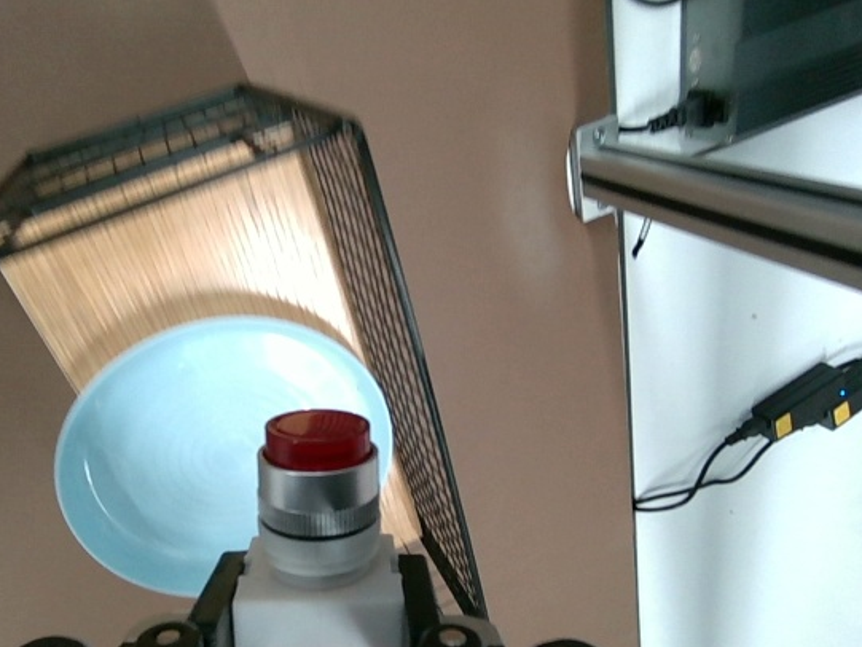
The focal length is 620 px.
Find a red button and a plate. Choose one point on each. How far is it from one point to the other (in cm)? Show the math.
Red button: pixel (319, 443), depth ≈ 12.7 cm
Plate: pixel (166, 466), depth ≈ 35.2 cm
Difference across the image ≈ 10.9 cm
Depth difference = 35.2 - 12.7 = 22.5 cm
Total distance = √(difference across the image² + depth difference²) = √(10.9² + 22.5²) = 25.0 cm
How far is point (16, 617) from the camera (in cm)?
55.5
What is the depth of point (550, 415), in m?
0.643
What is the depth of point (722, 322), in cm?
66.6
